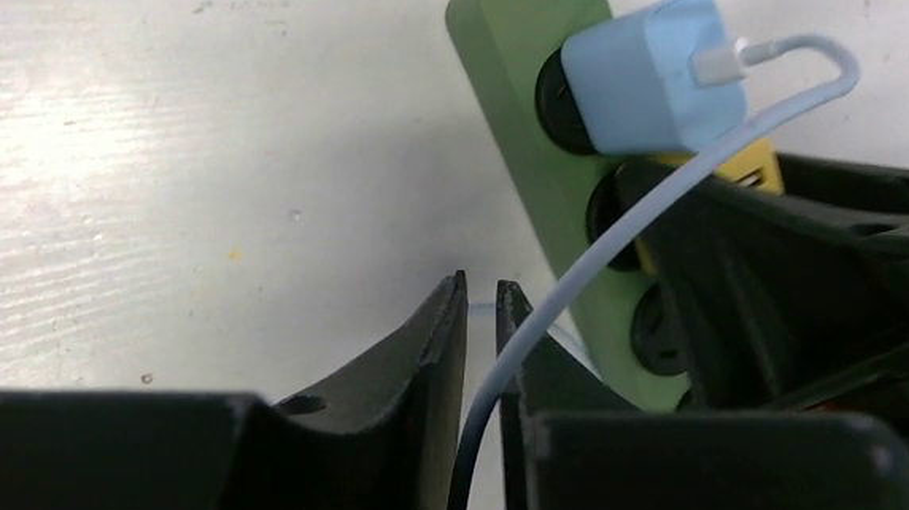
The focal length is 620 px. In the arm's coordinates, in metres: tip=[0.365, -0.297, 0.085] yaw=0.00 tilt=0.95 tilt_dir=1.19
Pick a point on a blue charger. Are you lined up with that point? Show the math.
Blue charger: pixel (641, 96)
Where the gripper would land if it went straight down: (395, 264)
Gap right in the picture ≈ 0.050 m
Gap up in the picture ≈ 0.052 m
Picture right, in the arm's axes = (cos(yaw), sin(yaw)) = (cos(0.00), sin(0.00)) = (1.000, 0.000)
Picture up, in the arm's axes = (-sin(yaw), cos(yaw)) = (0.000, 1.000)
Move = gap right × picture right + gap up × picture up = 0.050 × (1.000, 0.000) + 0.052 × (0.000, 1.000) = (0.050, 0.052) m
Goal = tip + move = (0.365, -0.297) + (0.050, 0.052) = (0.415, -0.245) m
Distance to move = √(0.050² + 0.052²) = 0.072 m
Lined up (within 0.02 m)? 0.072 ≥ 0.02, so no
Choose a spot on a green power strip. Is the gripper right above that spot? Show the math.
Green power strip: pixel (510, 19)
Where the gripper would land if it went straight down: (395, 264)
Gap right in the picture ≈ 0.027 m
Gap up in the picture ≈ 0.079 m
Picture right, in the arm's axes = (cos(yaw), sin(yaw)) = (cos(0.00), sin(0.00)) = (1.000, 0.000)
Picture up, in the arm's axes = (-sin(yaw), cos(yaw)) = (0.000, 1.000)
Move = gap right × picture right + gap up × picture up = 0.027 × (1.000, 0.000) + 0.079 × (0.000, 1.000) = (0.027, 0.079) m
Goal = tip + move = (0.365, -0.297) + (0.027, 0.079) = (0.392, -0.218) m
Distance to move = √(0.027² + 0.079²) = 0.083 m
Lined up (within 0.02 m)? 0.083 ≥ 0.02, so no
